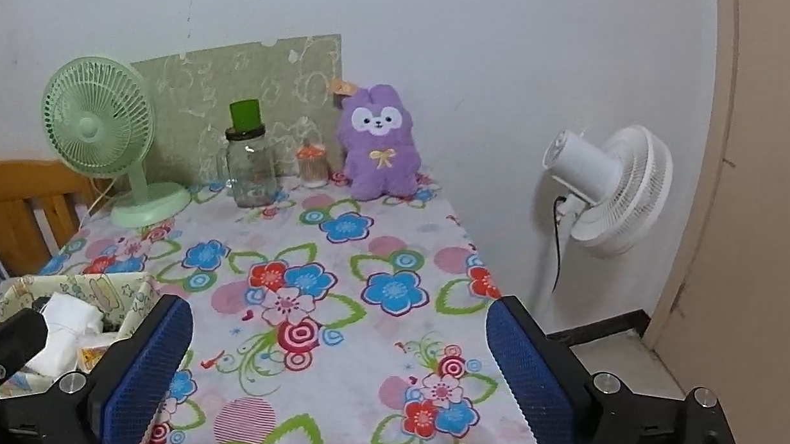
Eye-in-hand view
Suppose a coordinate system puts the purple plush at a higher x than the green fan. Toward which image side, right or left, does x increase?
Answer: Right
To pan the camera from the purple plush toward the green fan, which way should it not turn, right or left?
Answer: Right
